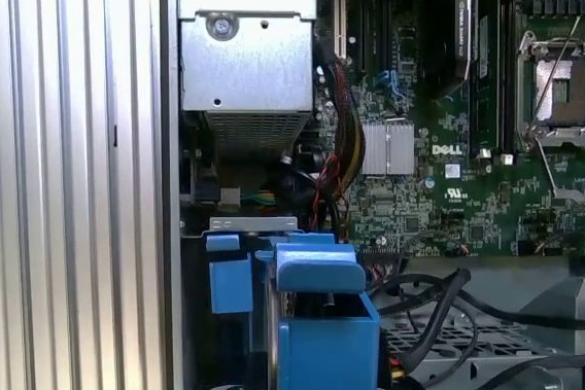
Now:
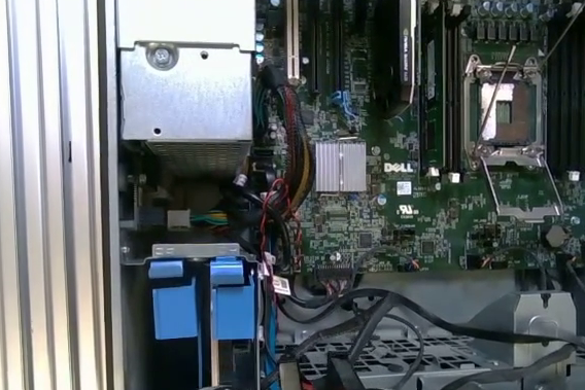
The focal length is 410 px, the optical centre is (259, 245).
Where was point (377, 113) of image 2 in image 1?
[425, 93]
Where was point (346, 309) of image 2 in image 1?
[391, 294]
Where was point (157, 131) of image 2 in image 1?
[217, 101]
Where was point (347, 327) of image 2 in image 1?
[390, 313]
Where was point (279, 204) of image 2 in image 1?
[329, 183]
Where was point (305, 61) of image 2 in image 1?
[352, 40]
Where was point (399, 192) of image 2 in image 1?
[447, 175]
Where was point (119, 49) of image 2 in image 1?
[180, 20]
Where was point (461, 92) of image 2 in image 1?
[515, 70]
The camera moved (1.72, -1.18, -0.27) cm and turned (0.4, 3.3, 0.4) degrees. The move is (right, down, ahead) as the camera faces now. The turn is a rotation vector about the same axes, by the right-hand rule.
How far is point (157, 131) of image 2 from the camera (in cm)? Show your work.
Same point in image 1: (217, 101)
Lens distortion: small
Corrected for the turn = (217, 101) rotated by (-0.4, -3.3, -0.4) degrees = (192, 103)
Shift in x = 192 − 157 = 35 px
Pixels from centre = 192 − 259 = -67 px
Depth = (focal length × move right − pixels from centre × move ahead) / shift = (410 × 1.72 − (-67) × (-0.27)) / 35 = (705.2 − 18.09) / 35 = 687.11 / 35 = 19.6 cm
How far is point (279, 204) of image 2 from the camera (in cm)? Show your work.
Same point in image 1: (329, 183)
Lens distortion: small
Corrected for the turn = (329, 183) rotated by (-0.4, -3.3, -0.4) degrees = (304, 186)
Shift in x = 304 − 279 = 25 px
Pixels from centre = 304 − 259 = 45 px
Depth = (focal length × move right − pixels from centre × move ahead) / shift = (410 × 1.72 − 45 × (-0.27)) / 25 = (705.2 − (-12.15)) / 25 = 717.35 / 25 = 28.7 cm
